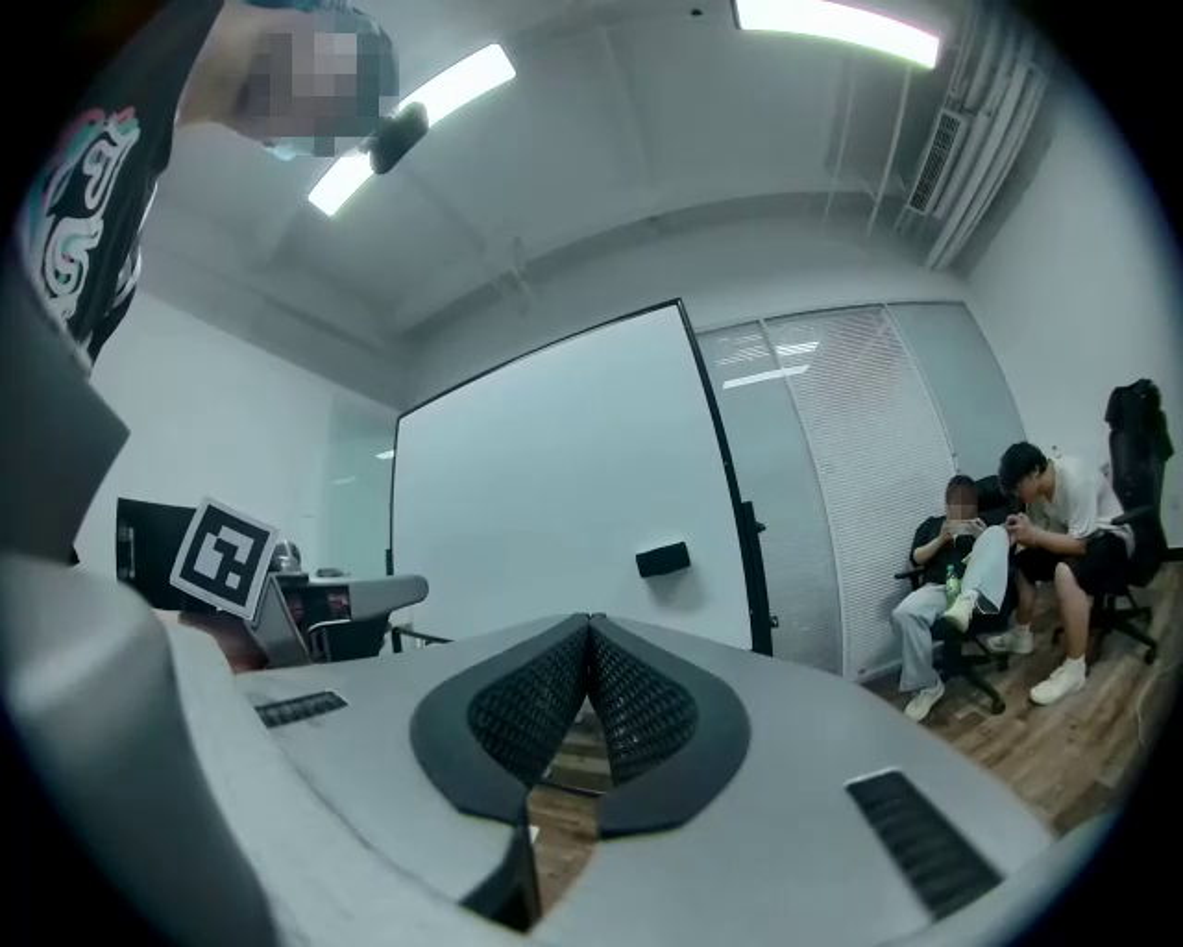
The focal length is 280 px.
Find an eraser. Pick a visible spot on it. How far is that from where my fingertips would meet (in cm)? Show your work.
Where the fingertips would meet: at (574, 602), depth ≈ 10.7 cm
Eraser: at (664, 557), depth ≈ 54.9 cm
Ahead = object depth - fingertip depth = 54.9 - 10.7 = 44.2 cm
Right of the fingertips ≈ 15.6 cm
Down from the fingertips ≈ 12.5 cm
Straight-line distance = √(ahead² + right² + down²) = √(44.2² + 15.6² + 12.5²) = 48.5 cm
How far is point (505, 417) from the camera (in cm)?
83.1
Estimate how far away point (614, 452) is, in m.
0.673
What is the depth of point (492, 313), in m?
2.467
